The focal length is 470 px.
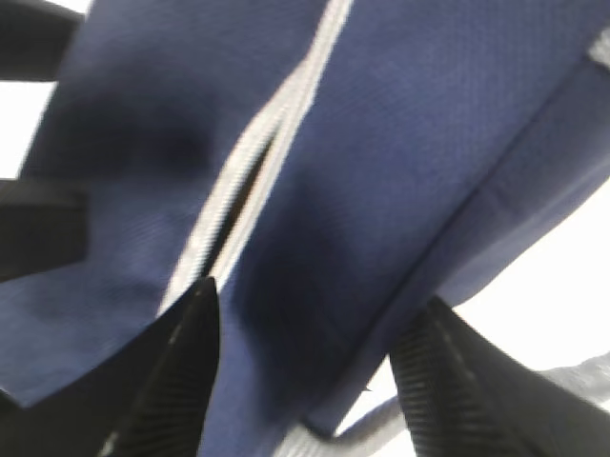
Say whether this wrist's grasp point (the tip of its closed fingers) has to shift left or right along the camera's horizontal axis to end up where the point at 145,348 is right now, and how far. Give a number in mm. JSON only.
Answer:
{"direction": "left", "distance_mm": 28}

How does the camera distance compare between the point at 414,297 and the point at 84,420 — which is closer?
the point at 84,420

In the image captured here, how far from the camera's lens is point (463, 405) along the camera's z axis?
73 mm

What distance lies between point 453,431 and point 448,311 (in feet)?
0.083

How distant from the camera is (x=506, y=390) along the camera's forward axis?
7.1 centimetres

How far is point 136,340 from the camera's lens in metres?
0.088

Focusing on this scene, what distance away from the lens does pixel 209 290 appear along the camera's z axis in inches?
4.27

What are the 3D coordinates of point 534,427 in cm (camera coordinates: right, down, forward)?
(2.9, 2.8, 6.1)

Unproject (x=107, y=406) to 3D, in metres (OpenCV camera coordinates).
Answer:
(-0.029, 0.028, 0.067)

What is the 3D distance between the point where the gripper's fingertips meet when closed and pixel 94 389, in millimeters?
58

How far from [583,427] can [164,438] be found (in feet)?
0.206

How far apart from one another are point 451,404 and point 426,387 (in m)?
0.014

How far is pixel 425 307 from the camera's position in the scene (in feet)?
0.322

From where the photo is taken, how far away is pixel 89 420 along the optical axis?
0.064 metres

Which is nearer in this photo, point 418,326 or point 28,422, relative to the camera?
point 28,422

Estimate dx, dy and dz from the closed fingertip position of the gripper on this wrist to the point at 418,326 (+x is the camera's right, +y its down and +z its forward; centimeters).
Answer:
(2.4, -0.2, -2.5)

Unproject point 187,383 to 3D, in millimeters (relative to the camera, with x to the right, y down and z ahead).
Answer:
(-24, 34, 93)

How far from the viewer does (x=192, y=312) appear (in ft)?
0.319

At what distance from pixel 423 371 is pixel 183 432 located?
0.048 m

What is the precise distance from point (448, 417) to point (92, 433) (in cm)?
5.5

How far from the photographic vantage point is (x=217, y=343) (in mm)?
116

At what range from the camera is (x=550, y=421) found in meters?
0.062
